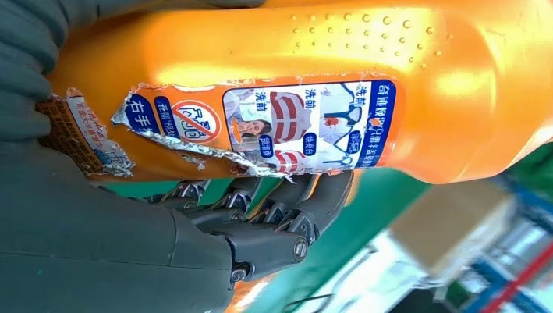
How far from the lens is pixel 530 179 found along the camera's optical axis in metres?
2.067

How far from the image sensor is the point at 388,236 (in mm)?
727

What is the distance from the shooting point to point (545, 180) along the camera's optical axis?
79.84 inches

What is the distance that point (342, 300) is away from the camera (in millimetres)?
736

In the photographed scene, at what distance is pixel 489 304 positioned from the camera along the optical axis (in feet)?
6.118

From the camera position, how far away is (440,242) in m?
0.671

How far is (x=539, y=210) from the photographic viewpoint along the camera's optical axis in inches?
80.87

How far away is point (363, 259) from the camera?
72.8 cm

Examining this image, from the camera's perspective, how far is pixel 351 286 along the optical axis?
739mm

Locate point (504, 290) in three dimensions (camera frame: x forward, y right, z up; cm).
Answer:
(184.4, 125.8, -74.2)
